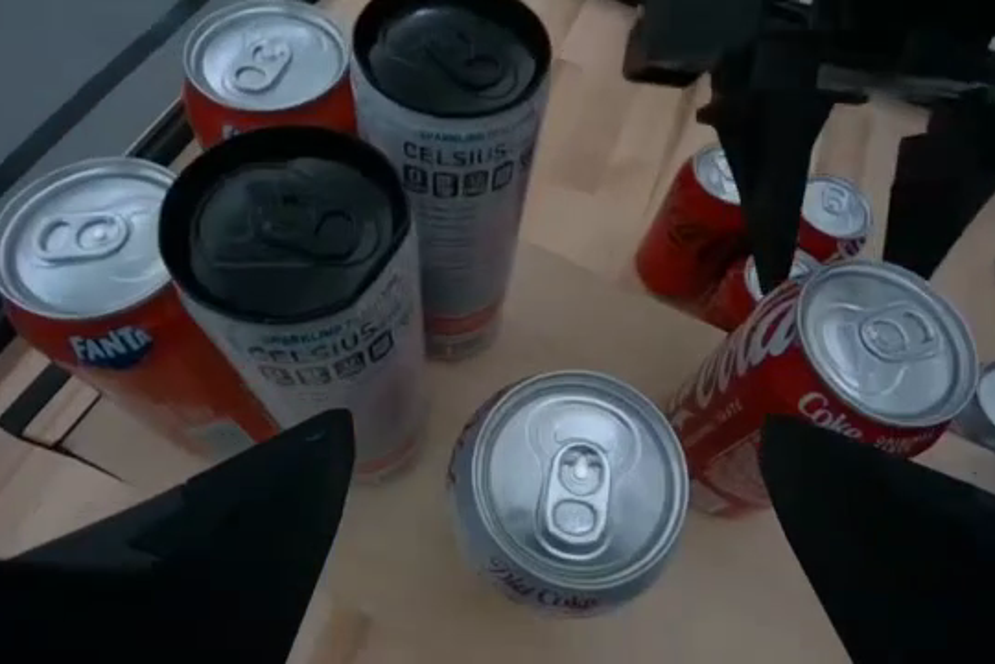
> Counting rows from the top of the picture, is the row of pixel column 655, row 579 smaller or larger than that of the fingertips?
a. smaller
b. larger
b. larger
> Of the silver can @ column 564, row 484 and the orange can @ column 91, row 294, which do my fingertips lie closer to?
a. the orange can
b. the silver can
b. the silver can
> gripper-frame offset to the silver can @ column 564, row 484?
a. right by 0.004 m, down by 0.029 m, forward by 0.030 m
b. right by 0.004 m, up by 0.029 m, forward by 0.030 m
a. right by 0.004 m, down by 0.029 m, forward by 0.030 m
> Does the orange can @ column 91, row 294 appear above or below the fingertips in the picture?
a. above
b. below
a. above
